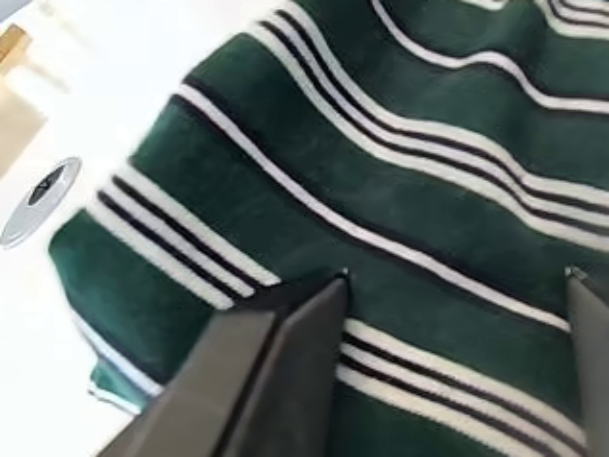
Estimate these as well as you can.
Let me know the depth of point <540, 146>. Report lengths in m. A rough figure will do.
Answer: 0.10 m.
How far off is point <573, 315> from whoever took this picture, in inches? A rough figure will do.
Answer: 3 in.
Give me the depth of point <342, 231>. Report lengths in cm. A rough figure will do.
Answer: 11 cm.
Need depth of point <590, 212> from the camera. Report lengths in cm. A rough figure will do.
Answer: 9 cm.
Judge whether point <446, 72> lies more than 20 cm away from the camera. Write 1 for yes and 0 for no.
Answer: 0
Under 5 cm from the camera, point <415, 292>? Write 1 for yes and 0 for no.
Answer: 0
